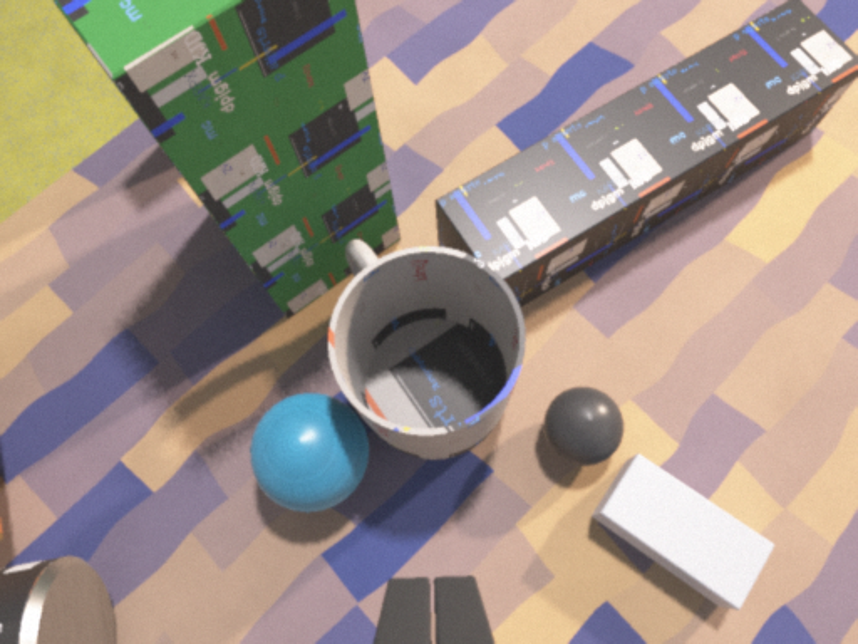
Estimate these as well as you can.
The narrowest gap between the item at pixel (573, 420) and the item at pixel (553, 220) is 2.2 in.
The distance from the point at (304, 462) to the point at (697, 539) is 7.3 in.
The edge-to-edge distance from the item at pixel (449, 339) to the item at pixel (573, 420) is 0.8 in.
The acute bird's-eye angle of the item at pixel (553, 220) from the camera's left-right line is 31°.
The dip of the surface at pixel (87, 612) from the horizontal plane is 90°.
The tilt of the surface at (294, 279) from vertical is 0°.
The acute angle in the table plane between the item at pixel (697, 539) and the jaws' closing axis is 38°.
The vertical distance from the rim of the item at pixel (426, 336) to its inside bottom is 3.3 in.
